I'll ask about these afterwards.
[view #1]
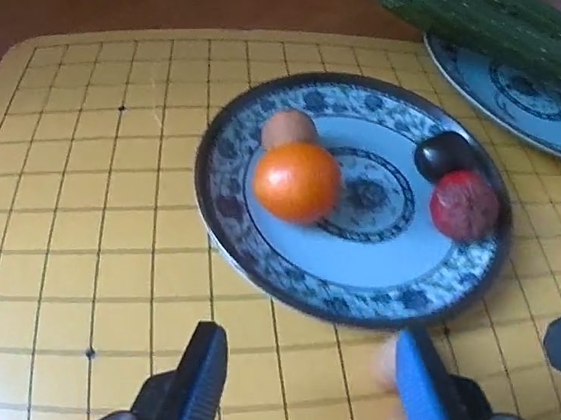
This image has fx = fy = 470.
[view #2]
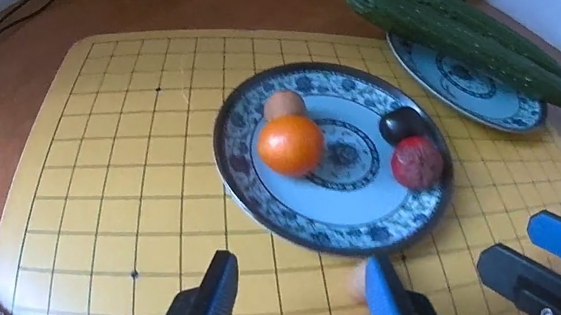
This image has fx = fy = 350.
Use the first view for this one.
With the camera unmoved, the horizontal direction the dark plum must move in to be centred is left.
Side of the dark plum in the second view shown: right.
